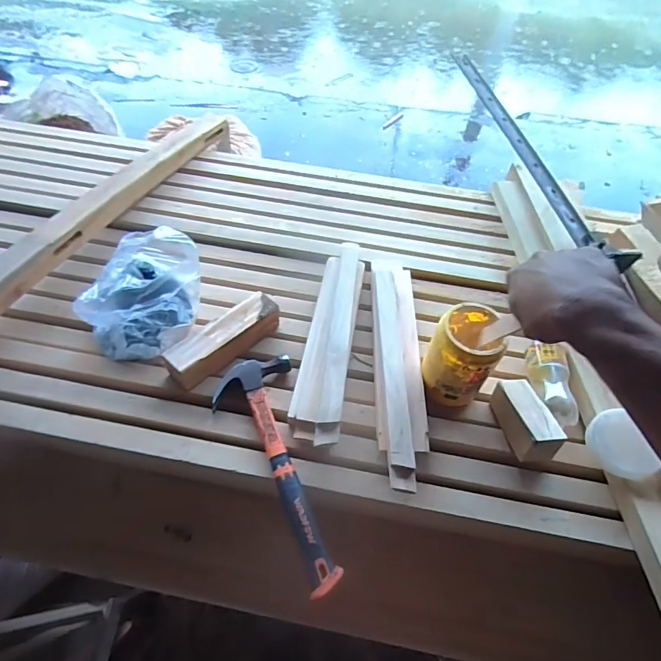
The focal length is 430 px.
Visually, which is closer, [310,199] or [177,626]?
[310,199]

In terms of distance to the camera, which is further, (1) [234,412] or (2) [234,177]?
(2) [234,177]

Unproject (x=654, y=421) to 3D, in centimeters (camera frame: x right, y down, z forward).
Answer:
(24.3, 6.9, 32.6)

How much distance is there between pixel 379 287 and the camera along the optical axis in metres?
0.727

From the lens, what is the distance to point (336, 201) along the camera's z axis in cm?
91.6

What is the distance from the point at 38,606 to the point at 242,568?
3.132 ft

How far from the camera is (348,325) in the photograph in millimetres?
678

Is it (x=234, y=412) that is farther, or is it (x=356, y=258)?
(x=356, y=258)

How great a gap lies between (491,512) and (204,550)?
404 mm

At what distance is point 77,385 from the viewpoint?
64.8 cm

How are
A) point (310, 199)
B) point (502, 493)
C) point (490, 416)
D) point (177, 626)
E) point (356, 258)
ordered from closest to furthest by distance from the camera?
point (502, 493), point (490, 416), point (356, 258), point (310, 199), point (177, 626)

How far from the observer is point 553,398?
630 mm

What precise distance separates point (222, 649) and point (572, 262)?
1286mm

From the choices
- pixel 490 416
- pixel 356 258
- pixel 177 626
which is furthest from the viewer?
pixel 177 626

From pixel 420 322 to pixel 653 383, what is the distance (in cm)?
42.2

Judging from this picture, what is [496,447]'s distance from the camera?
0.615 meters

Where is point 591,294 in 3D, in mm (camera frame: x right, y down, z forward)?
(208, -29, 346)

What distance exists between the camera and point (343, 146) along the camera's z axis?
2.665 m

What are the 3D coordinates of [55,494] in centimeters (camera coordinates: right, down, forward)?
(-40.7, 24.2, 64.3)

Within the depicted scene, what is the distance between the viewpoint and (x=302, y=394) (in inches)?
24.57

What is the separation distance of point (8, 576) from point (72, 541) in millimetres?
704

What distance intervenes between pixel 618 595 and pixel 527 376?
13.79 inches

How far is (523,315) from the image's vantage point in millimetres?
400
